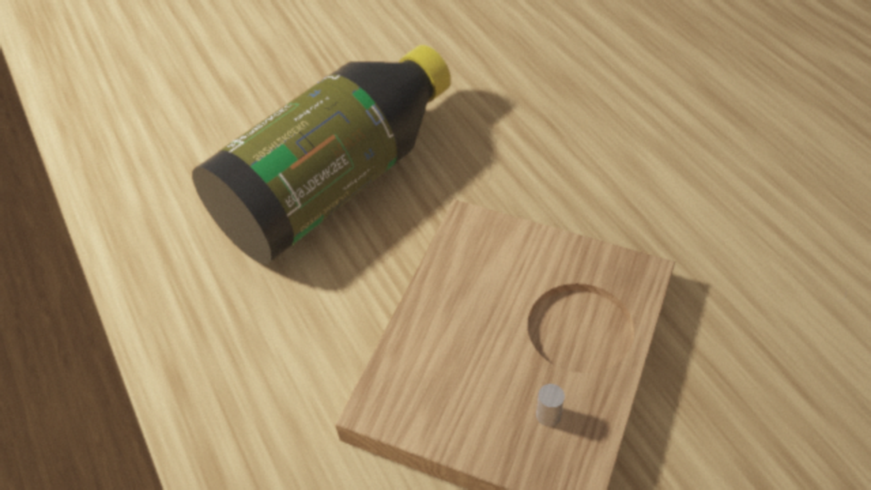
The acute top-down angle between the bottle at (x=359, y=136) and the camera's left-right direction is 47 deg.
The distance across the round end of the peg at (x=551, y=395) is 1 centimeter.
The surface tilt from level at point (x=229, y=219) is 90 deg.
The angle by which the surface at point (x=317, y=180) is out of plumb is 28 deg.
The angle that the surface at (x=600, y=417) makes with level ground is 0 deg.
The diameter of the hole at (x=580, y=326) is 5 centimeters.
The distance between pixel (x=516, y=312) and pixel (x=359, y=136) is 12 centimeters.
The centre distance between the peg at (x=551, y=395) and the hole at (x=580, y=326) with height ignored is 5 centimeters.
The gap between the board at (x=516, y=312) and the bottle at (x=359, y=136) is 4 centimeters.
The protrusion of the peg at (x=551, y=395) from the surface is 2 centimeters.
